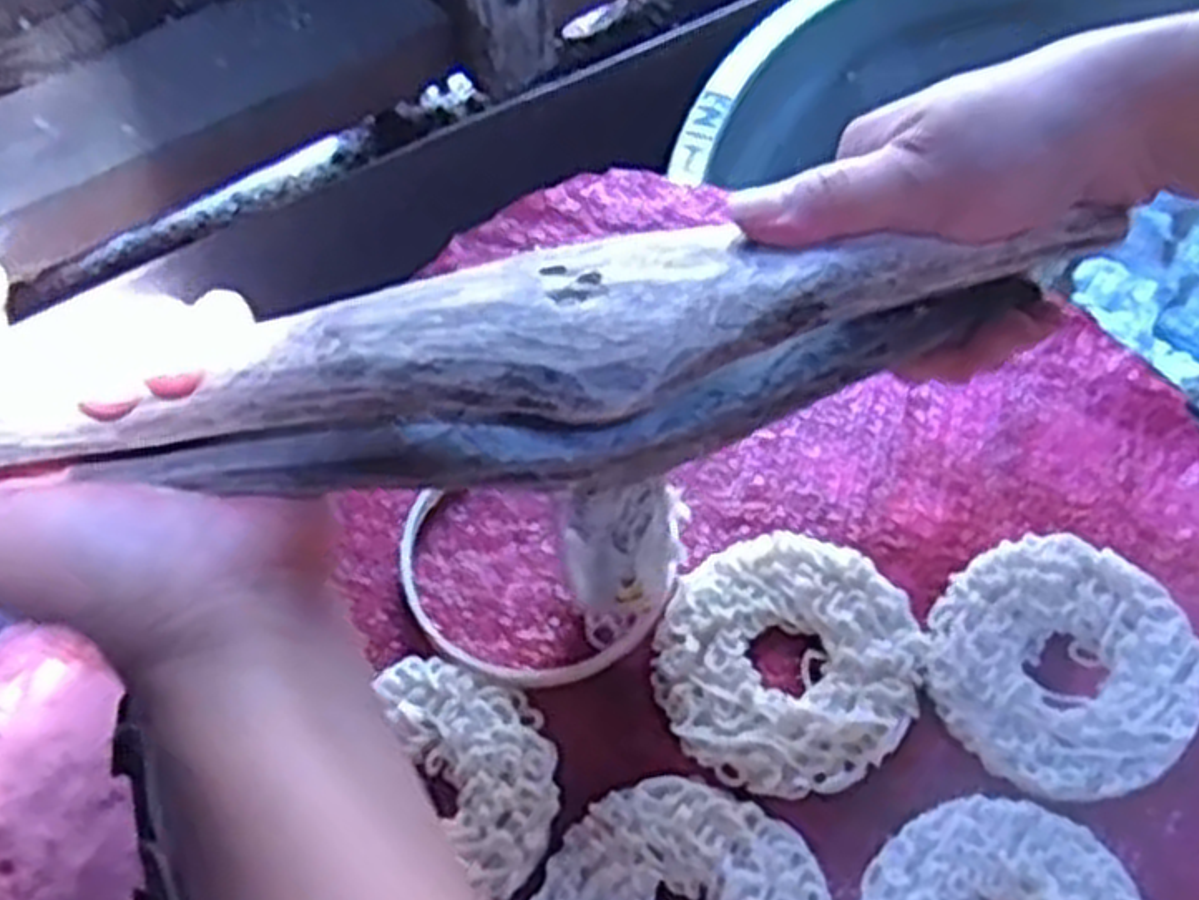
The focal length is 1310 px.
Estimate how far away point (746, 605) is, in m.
0.395
